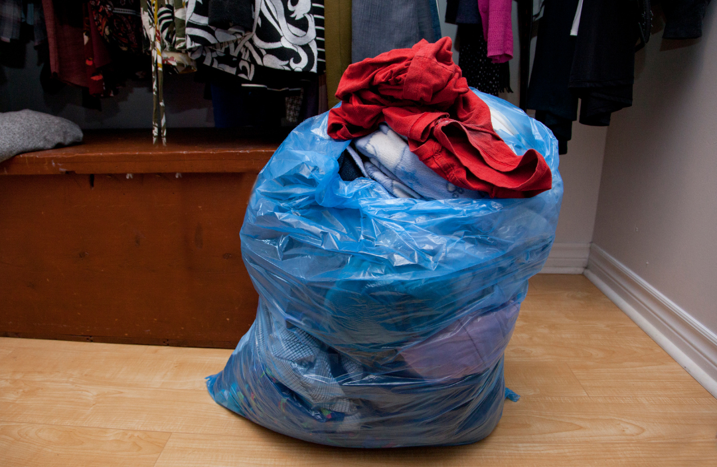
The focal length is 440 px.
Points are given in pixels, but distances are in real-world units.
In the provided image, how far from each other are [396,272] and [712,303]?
2.52 feet

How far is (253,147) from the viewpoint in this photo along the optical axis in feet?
3.09

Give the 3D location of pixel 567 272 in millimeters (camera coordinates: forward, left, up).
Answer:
(1421, -667, -125)

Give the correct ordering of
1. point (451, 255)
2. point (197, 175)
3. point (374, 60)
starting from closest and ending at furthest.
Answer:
point (451, 255) < point (374, 60) < point (197, 175)

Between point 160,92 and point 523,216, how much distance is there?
781 mm

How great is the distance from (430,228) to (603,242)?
1006 millimetres

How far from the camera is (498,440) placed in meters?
0.75

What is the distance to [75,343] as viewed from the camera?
1.05 m

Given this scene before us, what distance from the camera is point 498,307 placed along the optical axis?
0.64 m

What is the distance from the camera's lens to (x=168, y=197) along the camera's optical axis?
940 millimetres

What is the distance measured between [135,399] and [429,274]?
650 millimetres

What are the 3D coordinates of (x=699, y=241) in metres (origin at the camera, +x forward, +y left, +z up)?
(0.95, -0.73, -0.02)

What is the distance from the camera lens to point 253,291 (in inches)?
38.4

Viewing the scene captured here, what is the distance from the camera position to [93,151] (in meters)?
0.94

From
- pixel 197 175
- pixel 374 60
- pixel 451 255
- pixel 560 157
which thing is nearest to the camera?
pixel 451 255

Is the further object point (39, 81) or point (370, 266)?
point (39, 81)

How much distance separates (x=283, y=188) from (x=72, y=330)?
75 centimetres

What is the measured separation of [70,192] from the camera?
953 millimetres

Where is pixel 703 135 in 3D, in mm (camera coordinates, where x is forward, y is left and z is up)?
(955, -741, 211)

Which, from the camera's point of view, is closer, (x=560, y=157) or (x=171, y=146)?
(x=171, y=146)

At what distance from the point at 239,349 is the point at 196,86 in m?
0.95

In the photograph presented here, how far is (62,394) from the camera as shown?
2.84 feet

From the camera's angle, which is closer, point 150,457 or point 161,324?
point 150,457
